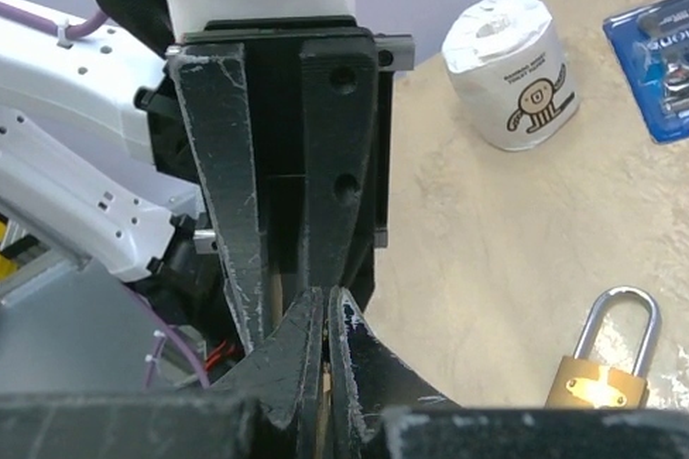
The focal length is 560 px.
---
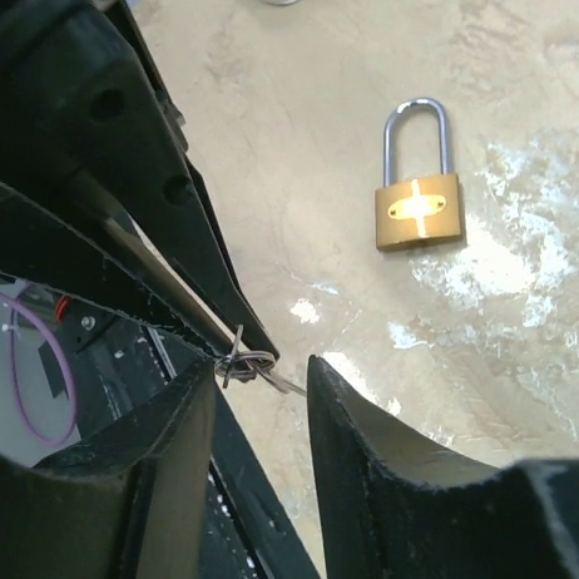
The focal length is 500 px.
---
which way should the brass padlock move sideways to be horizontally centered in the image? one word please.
Left

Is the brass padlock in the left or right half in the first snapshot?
Right

